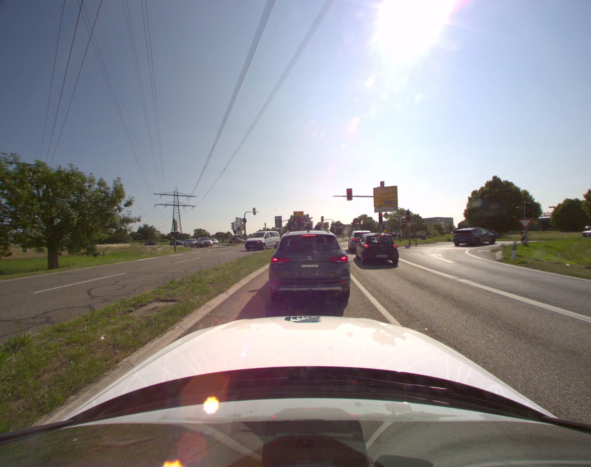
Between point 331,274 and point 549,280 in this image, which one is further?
point 549,280

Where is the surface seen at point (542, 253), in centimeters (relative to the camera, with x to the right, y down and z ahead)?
(1356, 120, 1234)

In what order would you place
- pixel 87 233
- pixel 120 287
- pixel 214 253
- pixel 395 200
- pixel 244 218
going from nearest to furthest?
pixel 120 287 → pixel 87 233 → pixel 214 253 → pixel 395 200 → pixel 244 218

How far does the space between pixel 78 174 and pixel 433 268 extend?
18.2 metres

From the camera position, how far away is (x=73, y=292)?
592 centimetres

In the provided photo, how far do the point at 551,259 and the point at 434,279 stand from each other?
350 inches

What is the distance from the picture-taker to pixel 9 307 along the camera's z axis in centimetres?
484

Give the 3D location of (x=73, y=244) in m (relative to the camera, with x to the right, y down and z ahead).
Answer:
(-14.26, 0.74, 13.94)

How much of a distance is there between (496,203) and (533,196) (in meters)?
5.95

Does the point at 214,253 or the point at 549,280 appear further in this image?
the point at 214,253

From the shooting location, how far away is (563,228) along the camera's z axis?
69584 millimetres

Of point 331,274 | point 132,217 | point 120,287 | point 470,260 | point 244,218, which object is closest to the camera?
point 331,274

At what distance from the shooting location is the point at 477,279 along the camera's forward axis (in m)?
6.80

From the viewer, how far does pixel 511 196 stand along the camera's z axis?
35169 mm

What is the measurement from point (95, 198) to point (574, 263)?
79.6 feet

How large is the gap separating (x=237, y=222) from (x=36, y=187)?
2410 centimetres

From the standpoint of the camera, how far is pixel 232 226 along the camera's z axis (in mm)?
33381

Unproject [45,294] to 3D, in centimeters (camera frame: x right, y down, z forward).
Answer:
(-678, 163, 590)

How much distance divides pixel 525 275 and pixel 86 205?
2016cm

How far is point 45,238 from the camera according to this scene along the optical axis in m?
11.2

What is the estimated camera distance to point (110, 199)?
13.7 m

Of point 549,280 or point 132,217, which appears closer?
point 549,280

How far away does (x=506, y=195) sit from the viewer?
34.9 metres
